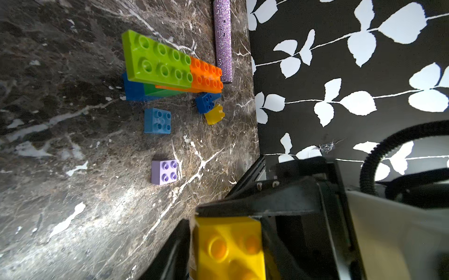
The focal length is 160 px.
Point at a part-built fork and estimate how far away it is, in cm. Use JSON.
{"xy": [170, 65], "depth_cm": 14.1}
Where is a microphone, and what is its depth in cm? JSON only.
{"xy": [222, 36], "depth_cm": 37.6}
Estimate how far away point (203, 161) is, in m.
0.341
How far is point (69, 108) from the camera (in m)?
0.154
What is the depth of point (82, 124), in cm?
16.3
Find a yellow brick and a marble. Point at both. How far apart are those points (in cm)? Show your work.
Yellow brick: pixel (228, 244), depth ≈ 7.6 cm
Marble: pixel (72, 145), depth ≈ 15.6 cm
Offset across the image ≈ 15.6 cm
Depth offset = 15.6 − 7.6 = 8.0 cm
Straight-line distance = √(offset across the image² + depth offset²) = √(15.6² + 8.0²) = 17.5 cm
